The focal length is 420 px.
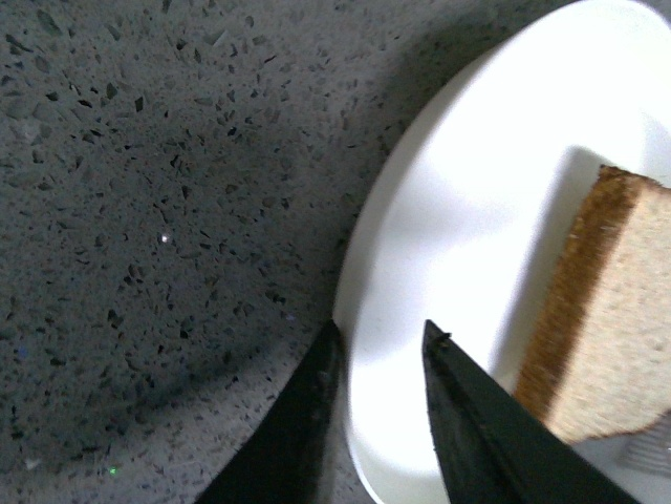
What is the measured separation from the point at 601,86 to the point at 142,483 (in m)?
0.183

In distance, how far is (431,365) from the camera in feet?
0.297

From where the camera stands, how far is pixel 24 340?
7.8cm

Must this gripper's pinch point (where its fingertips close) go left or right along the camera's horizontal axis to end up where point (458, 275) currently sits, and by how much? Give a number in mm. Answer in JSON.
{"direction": "right", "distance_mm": 28}

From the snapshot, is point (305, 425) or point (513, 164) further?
point (513, 164)

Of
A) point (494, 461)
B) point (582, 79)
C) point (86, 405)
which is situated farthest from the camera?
point (582, 79)

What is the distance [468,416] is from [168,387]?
0.217ft

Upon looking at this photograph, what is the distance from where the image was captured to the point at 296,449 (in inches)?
2.47

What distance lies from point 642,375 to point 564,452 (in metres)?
0.125

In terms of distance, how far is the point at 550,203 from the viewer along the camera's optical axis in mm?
145

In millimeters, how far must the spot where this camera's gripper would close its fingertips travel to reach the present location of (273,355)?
29

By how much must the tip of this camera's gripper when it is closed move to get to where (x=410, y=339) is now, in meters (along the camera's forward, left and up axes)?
(0.022, -0.012, -0.006)

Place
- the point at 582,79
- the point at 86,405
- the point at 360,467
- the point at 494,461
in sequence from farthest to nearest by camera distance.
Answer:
the point at 582,79 → the point at 360,467 → the point at 86,405 → the point at 494,461

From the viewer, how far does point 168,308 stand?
0.092 metres

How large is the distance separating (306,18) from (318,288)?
65 millimetres

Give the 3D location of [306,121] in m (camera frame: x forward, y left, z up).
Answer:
(0.099, 0.007, 0.032)

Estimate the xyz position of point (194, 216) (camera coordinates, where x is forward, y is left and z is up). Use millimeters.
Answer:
(90, 30, 9)

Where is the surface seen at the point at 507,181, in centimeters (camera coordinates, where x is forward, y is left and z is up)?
(13.1, -5.4, 2.4)

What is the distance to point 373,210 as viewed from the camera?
0.338ft

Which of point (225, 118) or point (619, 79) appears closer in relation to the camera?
point (225, 118)

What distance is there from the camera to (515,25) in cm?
13.0

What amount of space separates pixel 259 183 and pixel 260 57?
2.7 cm

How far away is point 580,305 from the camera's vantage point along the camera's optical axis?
0.424 feet

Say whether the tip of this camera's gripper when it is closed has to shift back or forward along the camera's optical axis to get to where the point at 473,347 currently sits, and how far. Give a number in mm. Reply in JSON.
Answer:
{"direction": "forward", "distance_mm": 41}

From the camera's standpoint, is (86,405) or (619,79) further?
(619,79)

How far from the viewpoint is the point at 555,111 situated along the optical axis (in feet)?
0.439

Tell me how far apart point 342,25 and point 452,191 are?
5.2 cm
